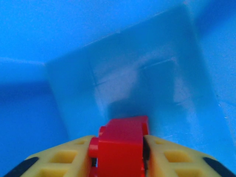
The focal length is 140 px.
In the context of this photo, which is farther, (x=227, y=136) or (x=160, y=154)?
(x=227, y=136)

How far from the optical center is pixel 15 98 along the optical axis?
0.11 metres

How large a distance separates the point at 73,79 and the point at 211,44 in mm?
107

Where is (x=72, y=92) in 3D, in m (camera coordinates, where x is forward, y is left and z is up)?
(0.123, 0.041, -0.004)

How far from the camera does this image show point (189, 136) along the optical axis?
10.5 cm

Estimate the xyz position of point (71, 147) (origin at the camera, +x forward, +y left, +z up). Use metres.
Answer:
(0.073, 0.024, -0.030)

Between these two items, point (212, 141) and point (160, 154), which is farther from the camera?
point (212, 141)

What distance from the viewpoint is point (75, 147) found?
72 mm

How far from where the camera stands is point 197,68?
101mm

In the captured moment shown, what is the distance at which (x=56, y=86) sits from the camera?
126 mm

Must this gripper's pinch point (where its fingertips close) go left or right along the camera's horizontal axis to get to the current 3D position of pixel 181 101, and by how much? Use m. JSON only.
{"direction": "right", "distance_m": 0.044}

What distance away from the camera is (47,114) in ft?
0.40

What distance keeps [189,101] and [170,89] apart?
0.63 inches

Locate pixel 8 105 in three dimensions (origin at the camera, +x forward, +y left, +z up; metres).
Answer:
(0.103, 0.080, -0.013)

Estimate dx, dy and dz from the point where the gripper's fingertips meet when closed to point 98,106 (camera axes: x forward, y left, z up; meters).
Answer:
(0.026, 0.018, 0.019)

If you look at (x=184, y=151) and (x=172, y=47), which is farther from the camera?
(x=172, y=47)

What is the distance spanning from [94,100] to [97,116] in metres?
0.01

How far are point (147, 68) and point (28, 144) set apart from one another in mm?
106

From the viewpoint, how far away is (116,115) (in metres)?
0.12

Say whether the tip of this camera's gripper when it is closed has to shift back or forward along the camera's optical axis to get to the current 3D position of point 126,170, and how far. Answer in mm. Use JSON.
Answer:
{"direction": "back", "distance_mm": 28}

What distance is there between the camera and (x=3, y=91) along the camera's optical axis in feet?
0.34

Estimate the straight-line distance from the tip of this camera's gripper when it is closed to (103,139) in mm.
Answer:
29

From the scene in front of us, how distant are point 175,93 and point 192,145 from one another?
0.04 metres

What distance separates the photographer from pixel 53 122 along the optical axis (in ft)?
0.41

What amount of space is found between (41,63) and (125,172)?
0.368ft
